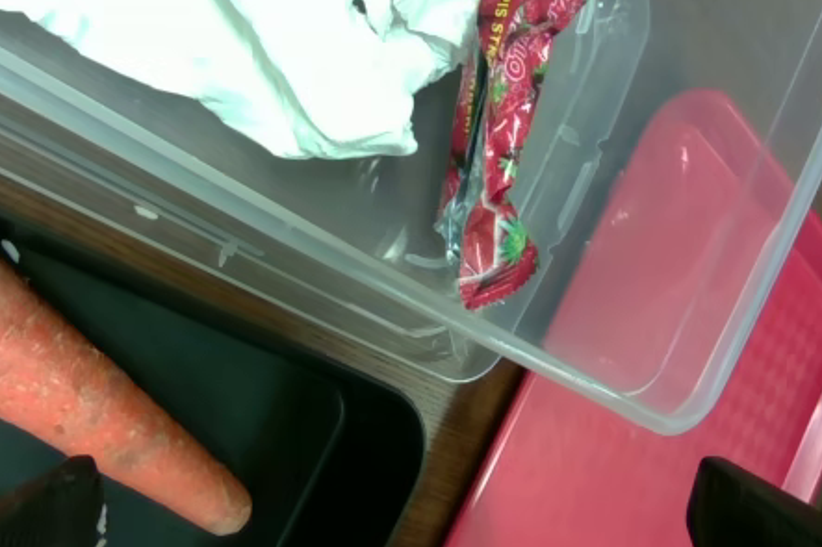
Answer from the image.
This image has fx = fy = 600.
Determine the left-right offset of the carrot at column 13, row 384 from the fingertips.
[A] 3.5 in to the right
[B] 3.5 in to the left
B
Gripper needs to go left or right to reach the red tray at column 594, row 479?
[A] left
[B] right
B
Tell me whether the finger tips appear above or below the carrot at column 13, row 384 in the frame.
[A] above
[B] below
B
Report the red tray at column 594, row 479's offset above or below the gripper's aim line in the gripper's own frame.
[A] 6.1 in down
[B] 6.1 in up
A
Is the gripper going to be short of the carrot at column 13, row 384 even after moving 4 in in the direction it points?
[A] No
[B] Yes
A
